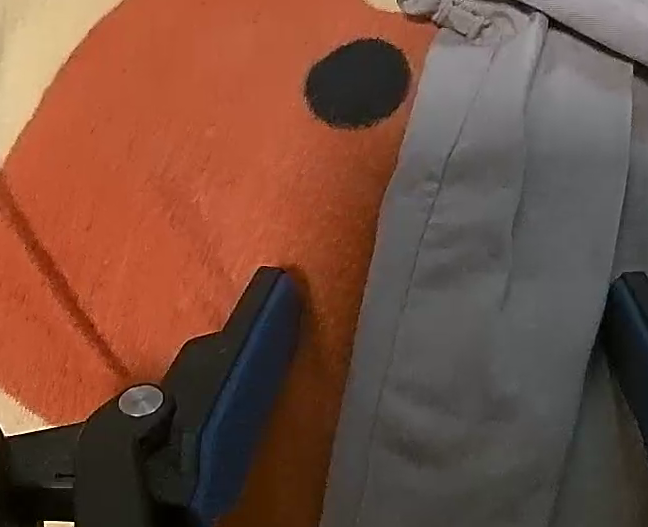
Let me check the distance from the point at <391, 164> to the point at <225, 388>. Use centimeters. 7.0 cm
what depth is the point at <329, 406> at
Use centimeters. 11.7 cm
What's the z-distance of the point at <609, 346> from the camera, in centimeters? 10.4 cm
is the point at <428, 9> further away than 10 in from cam no
